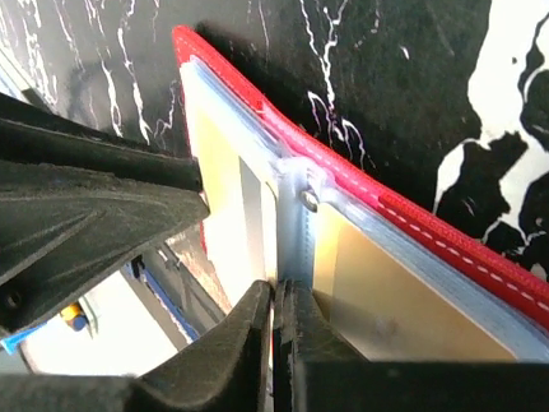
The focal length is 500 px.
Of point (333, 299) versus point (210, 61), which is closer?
point (333, 299)

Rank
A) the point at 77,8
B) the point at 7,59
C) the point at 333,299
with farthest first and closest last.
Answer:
1. the point at 7,59
2. the point at 77,8
3. the point at 333,299

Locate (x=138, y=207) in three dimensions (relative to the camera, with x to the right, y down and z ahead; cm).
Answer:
(-4.5, 0.1, 17.0)

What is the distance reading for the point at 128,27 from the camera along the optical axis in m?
0.211

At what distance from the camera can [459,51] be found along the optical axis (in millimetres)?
90

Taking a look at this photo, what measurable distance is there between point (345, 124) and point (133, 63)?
0.132 meters

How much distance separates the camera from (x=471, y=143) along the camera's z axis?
95 mm

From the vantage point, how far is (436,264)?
0.097 meters

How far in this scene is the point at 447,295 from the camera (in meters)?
0.093

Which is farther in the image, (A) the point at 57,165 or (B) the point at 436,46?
(A) the point at 57,165

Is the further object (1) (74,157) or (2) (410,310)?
(1) (74,157)

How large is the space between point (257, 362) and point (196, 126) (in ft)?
0.287

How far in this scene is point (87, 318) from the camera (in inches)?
30.75

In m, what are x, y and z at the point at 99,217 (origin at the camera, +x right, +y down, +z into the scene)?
(-0.057, 0.004, 0.168)

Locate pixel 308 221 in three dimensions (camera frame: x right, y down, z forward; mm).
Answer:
(9, 4, 125)

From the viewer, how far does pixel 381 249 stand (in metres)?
0.103

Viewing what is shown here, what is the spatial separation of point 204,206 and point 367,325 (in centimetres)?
8.3

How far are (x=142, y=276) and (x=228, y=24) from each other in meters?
0.261

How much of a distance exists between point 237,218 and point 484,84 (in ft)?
0.313

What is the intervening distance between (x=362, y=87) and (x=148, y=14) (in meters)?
0.110

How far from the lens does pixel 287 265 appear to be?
5.57 inches

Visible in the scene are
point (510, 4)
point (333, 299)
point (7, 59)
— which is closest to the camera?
point (510, 4)

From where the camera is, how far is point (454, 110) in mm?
96
